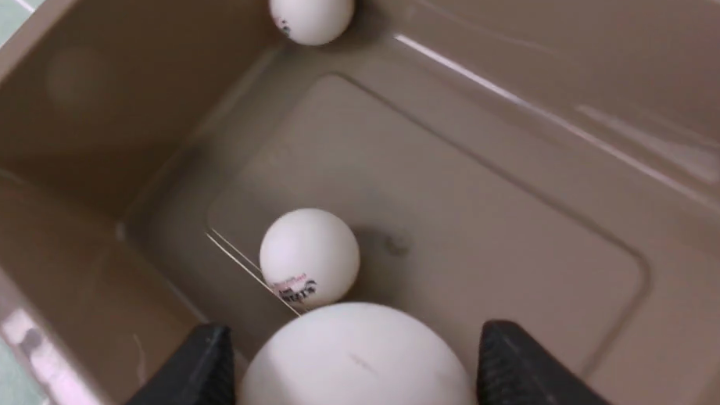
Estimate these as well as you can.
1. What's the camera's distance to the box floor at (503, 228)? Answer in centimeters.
That's 28.1cm.
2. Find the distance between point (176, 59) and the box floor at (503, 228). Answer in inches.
~6.5in
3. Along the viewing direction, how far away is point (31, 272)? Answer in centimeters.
23.9cm, roughly.
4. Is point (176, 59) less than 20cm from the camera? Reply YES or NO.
NO
